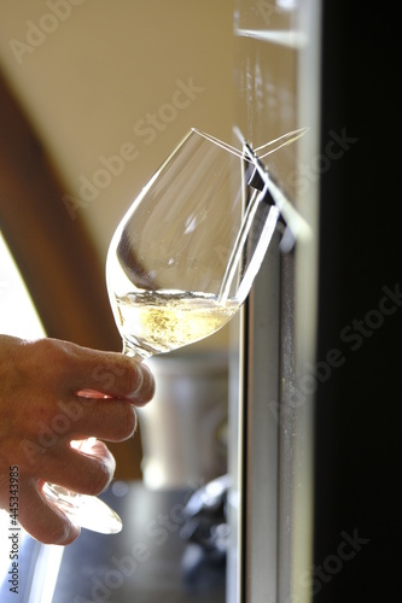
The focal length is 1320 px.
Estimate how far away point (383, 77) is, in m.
0.428
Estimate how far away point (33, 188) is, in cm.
204.2
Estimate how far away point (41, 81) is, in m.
1.988
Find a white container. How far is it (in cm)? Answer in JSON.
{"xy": [186, 420], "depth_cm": 200.0}
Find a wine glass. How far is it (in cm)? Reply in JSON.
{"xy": [187, 259], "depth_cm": 61.6}
